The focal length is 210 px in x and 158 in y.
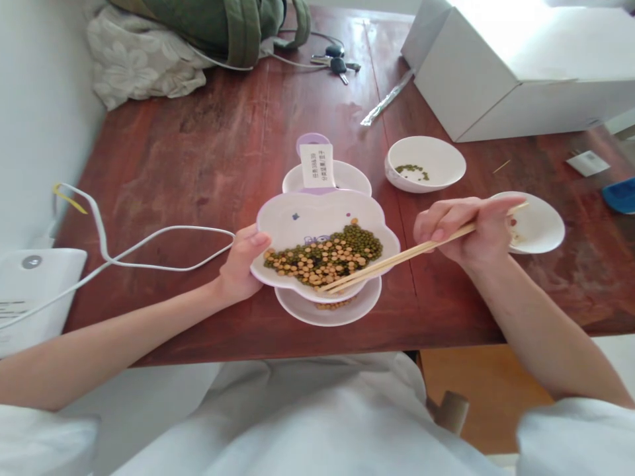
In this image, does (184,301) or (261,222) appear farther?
(184,301)

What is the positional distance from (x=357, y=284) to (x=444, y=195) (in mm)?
274

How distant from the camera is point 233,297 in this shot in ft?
0.705

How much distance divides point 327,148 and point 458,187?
29.1 centimetres

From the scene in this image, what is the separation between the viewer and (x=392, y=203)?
0.342m

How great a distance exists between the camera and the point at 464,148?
386mm

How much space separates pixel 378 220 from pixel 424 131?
349 millimetres

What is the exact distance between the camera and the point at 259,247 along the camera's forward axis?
0.173 meters

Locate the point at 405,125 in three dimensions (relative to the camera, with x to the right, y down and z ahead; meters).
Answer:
(0.172, -0.291, 0.397)

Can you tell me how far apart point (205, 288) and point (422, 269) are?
0.284 metres

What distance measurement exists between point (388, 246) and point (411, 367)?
16.26 inches

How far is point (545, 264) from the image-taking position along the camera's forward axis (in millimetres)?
325

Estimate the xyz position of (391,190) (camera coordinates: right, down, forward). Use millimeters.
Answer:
(126, -106, 348)

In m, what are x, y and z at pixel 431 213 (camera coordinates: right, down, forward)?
(0.108, -0.030, 0.193)

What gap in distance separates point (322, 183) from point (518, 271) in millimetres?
240

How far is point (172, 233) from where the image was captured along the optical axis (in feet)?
0.970

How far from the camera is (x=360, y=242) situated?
233mm

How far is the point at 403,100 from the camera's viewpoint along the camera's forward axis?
1.357 ft

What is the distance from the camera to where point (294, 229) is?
0.743ft
